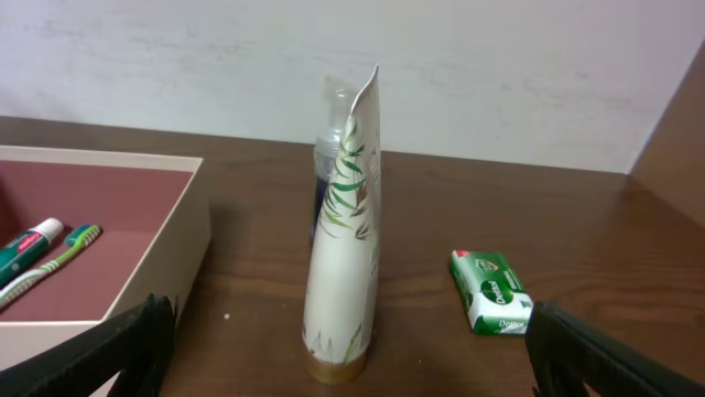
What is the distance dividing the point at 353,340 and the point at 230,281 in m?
0.15

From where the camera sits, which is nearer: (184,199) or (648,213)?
(184,199)

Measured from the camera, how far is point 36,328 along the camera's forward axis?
0.17 metres

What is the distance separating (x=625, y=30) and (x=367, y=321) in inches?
23.53

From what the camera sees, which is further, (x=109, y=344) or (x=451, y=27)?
(x=451, y=27)

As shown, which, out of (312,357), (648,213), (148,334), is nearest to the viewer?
(148,334)

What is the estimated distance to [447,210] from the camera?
1.579 ft

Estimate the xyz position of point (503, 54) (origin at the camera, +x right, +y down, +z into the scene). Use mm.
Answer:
(236, -217, 542)

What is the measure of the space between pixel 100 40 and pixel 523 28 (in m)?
0.62

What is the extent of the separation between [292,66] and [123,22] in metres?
0.24

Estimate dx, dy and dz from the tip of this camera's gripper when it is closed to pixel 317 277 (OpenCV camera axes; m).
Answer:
(-0.019, 0.014, 0.122)

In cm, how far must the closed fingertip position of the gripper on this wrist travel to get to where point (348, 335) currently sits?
14.5

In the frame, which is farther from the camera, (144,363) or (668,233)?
(668,233)

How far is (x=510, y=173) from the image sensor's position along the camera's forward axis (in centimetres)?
60.7

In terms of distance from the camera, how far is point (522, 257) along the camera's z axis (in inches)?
16.15

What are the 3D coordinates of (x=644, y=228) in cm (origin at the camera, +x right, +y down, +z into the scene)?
(41.4, 4.4, 49.5)

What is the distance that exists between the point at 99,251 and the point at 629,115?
784 mm

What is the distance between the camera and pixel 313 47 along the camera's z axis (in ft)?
1.75

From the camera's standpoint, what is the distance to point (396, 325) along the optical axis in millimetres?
309

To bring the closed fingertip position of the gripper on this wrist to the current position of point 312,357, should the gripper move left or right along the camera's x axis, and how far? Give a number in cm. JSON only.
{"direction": "left", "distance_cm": 2.6}

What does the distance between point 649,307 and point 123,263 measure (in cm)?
52.3

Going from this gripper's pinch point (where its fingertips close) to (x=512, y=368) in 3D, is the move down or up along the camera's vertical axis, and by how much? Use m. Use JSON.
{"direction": "down", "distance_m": 0.103}

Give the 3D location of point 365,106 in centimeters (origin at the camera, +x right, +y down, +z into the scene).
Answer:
(0.8, -4.6, 18.1)

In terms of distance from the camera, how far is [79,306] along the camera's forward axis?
28.7 cm

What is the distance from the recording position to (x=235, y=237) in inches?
15.24

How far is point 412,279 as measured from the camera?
360 mm

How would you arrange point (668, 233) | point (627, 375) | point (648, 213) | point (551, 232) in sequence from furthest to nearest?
point (648, 213), point (668, 233), point (551, 232), point (627, 375)
